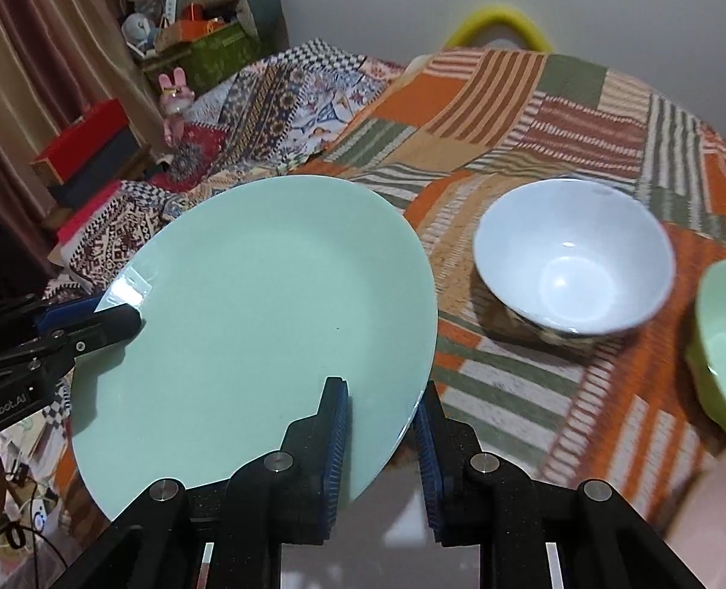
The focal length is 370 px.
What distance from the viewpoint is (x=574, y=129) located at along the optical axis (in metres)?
0.454

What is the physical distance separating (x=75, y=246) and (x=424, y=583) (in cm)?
81.8

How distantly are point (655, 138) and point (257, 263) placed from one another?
577 millimetres

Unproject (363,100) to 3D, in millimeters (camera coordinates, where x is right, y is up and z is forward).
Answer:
(-1, 390, 680)

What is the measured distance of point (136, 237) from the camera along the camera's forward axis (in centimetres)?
62.0

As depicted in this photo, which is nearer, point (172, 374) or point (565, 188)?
point (172, 374)

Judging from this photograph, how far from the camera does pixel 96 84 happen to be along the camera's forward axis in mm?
1097

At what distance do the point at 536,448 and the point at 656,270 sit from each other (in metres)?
0.143

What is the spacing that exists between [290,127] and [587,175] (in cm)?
62.0

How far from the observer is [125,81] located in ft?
3.832

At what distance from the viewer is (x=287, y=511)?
67mm

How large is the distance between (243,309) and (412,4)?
4.788 feet

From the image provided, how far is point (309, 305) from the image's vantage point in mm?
154

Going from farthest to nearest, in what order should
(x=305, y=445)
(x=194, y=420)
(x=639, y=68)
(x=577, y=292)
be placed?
(x=639, y=68) > (x=577, y=292) > (x=194, y=420) > (x=305, y=445)

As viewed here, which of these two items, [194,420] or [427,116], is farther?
[427,116]

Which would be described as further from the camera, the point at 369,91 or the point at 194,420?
the point at 369,91

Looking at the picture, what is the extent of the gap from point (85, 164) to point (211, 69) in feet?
2.290

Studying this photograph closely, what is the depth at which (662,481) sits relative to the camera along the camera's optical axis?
15.1 centimetres

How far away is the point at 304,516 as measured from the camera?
6.6 centimetres

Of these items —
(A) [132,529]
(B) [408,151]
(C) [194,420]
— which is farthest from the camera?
(B) [408,151]

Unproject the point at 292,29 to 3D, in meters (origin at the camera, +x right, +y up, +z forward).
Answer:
(-0.322, 1.183, 1.343)

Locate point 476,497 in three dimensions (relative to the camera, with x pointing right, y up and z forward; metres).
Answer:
(0.024, -0.043, 0.068)

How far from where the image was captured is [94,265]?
59.8cm
